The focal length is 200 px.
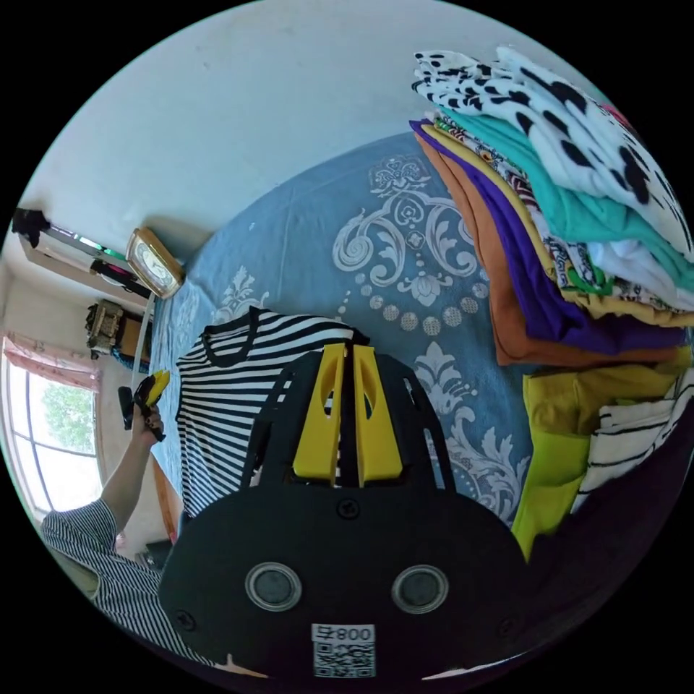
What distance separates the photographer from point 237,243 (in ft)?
1.95

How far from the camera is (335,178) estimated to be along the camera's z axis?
419 mm

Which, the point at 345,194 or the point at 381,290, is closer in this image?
the point at 381,290

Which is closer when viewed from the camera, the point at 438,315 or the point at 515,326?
the point at 515,326

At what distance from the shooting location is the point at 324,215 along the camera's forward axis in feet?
1.32

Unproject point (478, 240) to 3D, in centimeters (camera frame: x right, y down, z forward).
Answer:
(14.8, -12.8, 18.3)

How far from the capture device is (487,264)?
16.9 cm

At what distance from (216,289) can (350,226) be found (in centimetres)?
53.1

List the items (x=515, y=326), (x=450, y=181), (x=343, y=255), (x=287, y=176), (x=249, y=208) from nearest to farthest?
(x=515, y=326)
(x=450, y=181)
(x=343, y=255)
(x=287, y=176)
(x=249, y=208)

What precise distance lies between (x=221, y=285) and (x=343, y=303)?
1.691 feet

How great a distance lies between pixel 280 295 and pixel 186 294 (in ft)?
2.67

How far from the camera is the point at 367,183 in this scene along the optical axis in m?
0.37

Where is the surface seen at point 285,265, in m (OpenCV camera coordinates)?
(-0.148, -0.200, 0.430)

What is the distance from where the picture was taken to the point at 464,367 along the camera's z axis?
0.737 ft

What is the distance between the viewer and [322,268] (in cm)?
37.1

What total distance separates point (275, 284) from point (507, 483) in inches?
21.47

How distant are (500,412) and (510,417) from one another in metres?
0.01

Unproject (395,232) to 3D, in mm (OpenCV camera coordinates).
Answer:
(80, -207, 310)

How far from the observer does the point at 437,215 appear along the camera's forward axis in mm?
280

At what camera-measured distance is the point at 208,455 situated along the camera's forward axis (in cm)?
44.6

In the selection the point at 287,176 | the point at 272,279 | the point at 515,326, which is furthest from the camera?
the point at 287,176

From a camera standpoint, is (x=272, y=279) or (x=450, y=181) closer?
(x=450, y=181)

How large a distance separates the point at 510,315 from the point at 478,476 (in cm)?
18.5
